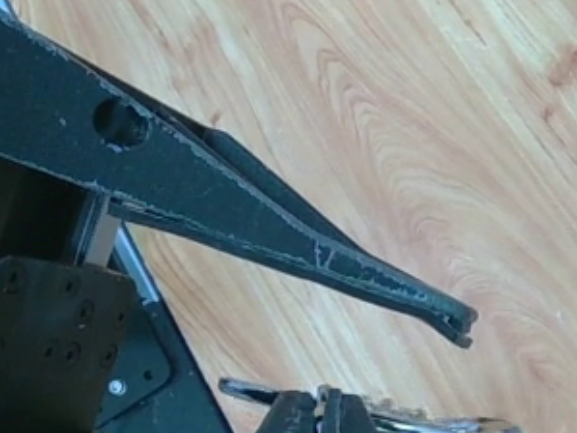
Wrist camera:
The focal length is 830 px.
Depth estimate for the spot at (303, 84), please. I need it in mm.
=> Roughly 536mm.
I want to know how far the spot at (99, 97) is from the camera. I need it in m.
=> About 0.135m.
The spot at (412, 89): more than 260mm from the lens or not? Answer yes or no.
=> yes
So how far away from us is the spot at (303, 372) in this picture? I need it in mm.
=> Roughly 491mm from the viewpoint.
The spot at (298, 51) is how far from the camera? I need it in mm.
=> Looks like 544mm.
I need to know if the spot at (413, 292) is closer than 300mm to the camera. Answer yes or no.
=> yes
